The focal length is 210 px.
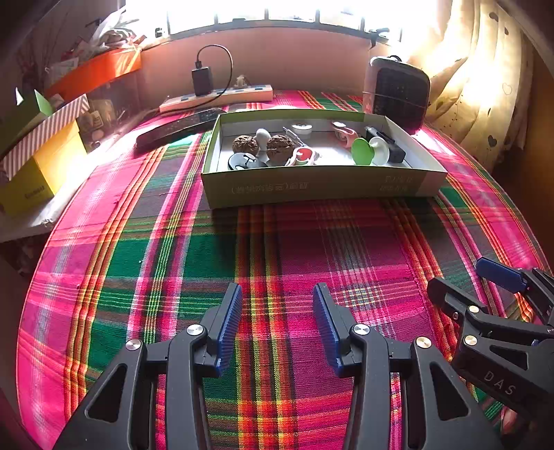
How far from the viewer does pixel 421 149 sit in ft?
0.650

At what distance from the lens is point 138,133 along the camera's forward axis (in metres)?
0.317

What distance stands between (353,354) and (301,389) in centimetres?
4.8

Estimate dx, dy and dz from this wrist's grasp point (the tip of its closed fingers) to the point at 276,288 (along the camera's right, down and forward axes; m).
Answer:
(0.000, -0.001, -0.001)

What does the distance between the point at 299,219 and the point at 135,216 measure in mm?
153

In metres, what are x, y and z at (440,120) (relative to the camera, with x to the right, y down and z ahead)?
(0.606, -0.423, 0.528)

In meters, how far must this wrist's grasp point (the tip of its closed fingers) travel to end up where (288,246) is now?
0.034

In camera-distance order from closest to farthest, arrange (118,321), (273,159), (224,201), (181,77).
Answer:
(118,321) < (224,201) < (273,159) < (181,77)

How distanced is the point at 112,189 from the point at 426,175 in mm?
353

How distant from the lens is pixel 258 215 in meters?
0.169

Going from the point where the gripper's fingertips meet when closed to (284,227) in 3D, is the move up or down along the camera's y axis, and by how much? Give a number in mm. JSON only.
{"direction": "up", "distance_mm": 40}

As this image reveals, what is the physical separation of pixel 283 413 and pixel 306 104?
475mm

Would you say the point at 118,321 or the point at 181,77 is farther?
the point at 181,77

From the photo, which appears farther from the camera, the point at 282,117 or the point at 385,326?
the point at 282,117

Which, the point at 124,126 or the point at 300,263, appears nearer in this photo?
the point at 300,263

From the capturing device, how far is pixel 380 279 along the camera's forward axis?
132 millimetres

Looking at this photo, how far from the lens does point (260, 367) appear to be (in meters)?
0.099

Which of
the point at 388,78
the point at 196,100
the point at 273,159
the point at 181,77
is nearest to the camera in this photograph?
the point at 273,159

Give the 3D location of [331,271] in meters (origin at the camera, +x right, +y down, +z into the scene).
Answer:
(0.036, 0.024, 0.137)

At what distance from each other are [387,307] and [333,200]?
0.101 meters

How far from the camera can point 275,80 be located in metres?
0.482

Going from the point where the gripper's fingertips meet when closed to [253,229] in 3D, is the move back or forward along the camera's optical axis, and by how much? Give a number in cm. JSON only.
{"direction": "forward", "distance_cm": 2.9}

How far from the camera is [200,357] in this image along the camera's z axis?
6.5cm

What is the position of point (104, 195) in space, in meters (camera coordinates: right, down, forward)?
(-0.213, -0.050, 0.197)

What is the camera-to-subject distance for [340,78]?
47.5 centimetres

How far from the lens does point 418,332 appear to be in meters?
0.105

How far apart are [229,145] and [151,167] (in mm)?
104
